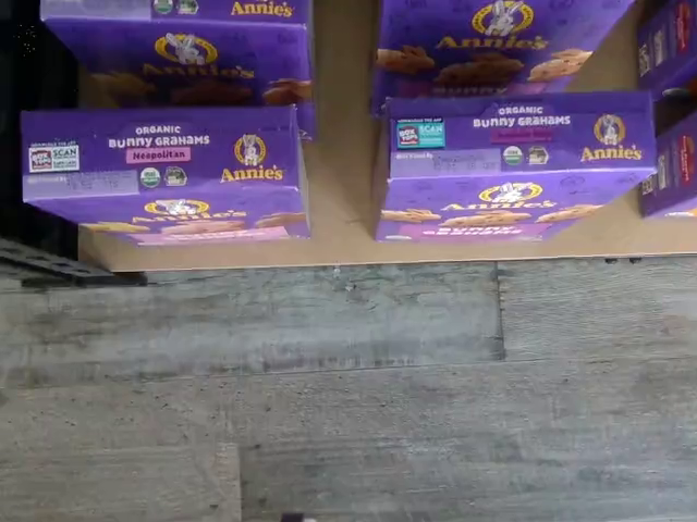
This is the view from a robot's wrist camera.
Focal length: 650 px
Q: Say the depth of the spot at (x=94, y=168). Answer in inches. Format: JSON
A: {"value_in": 12.9}
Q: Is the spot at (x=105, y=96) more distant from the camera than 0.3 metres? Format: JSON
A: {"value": true}
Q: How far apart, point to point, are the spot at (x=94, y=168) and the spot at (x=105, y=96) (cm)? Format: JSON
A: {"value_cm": 24.4}
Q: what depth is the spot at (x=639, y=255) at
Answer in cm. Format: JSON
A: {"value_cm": 54.0}
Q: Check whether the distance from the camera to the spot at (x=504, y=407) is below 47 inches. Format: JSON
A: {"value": true}
